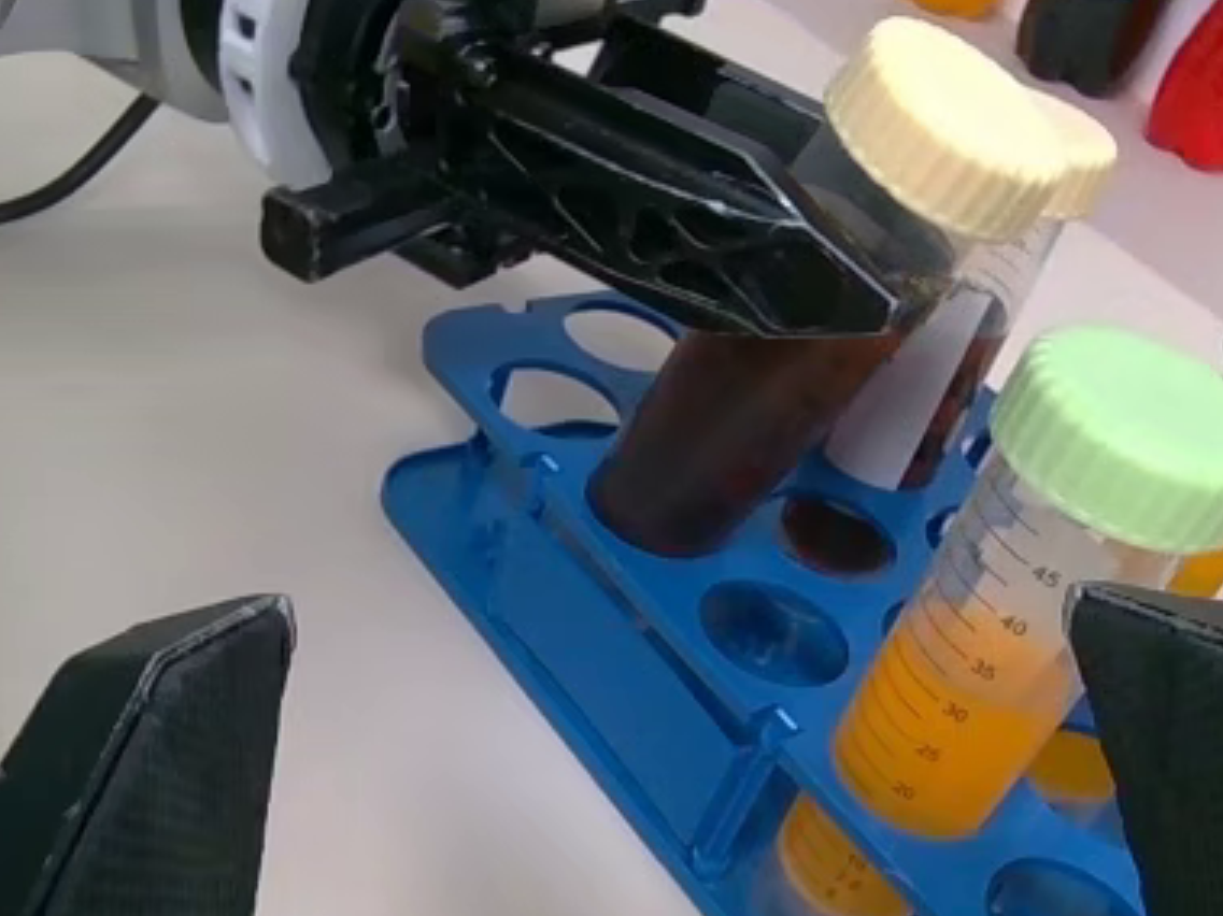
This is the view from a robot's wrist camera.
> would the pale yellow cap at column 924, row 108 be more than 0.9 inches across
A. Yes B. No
A
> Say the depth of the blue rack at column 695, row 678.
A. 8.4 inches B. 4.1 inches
A
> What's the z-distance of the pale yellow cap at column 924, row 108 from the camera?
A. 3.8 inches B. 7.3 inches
B
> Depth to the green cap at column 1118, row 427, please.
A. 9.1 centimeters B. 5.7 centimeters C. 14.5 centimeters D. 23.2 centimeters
C
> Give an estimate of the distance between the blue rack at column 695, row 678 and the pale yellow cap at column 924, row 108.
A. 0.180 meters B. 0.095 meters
B
